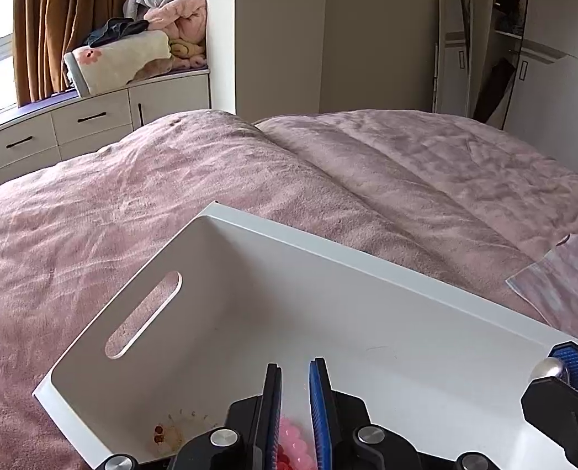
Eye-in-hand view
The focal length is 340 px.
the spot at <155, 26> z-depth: 122 centimetres.
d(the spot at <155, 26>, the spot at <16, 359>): 147 centimetres.
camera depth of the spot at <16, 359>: 24 centimetres.
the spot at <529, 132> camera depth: 176 centimetres.
